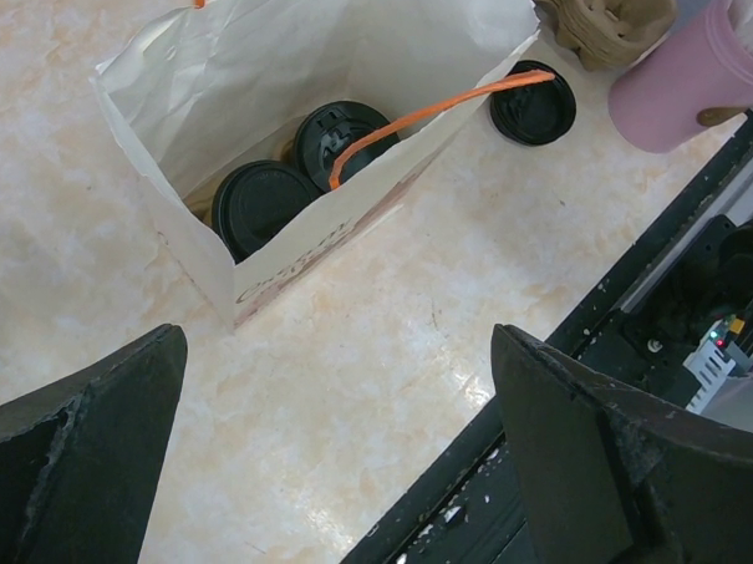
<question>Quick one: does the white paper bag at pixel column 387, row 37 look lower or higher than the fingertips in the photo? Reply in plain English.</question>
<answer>In the photo, the white paper bag at pixel column 387, row 37 appears higher than the fingertips.</answer>
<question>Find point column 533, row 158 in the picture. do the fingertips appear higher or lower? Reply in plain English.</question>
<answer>The fingertips are lower in the picture.</answer>
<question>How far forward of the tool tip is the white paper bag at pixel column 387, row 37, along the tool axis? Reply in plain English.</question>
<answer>The axial distance from the jaws to the white paper bag at pixel column 387, row 37 is 11.8 in.</answer>
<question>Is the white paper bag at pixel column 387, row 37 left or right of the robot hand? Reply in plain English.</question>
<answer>From the hand's current position, the white paper bag at pixel column 387, row 37 is to the right.</answer>
